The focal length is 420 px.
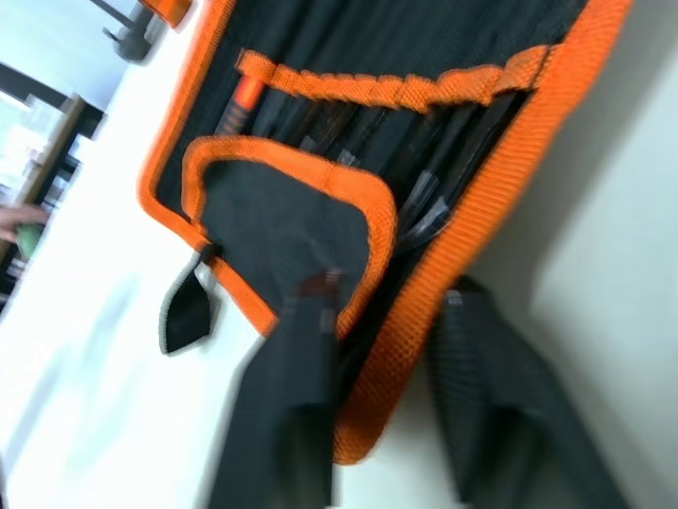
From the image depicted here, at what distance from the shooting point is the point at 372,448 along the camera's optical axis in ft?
0.254

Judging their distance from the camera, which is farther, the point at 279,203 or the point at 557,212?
the point at 279,203

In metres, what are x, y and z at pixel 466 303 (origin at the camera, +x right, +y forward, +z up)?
(0.023, 0.073, -0.009)

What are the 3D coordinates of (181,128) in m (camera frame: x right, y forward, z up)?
(-0.087, 0.236, 0.069)

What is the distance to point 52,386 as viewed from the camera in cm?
34.1

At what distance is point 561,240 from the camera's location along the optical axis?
0.288 feet

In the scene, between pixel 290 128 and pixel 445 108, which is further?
pixel 290 128

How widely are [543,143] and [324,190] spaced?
68mm

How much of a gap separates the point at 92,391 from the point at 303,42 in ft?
0.823

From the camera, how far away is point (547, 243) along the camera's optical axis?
8.9cm

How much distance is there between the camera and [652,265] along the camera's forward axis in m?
0.077

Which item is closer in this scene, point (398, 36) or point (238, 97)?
point (398, 36)

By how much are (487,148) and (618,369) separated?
0.164ft

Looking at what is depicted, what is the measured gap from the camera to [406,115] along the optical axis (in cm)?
11.8

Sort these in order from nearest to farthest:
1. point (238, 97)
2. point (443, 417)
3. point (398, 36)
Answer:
point (443, 417) → point (398, 36) → point (238, 97)

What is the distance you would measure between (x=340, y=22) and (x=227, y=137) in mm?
72

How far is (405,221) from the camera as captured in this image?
10.0cm

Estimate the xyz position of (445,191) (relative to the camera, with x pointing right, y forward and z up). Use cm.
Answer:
(2.5, 9.5, 1.4)

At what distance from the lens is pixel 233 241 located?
0.177 m

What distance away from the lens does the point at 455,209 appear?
3.56 inches

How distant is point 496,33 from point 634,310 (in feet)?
0.229

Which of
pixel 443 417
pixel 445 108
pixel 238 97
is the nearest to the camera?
pixel 443 417

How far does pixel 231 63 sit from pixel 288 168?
0.311 feet
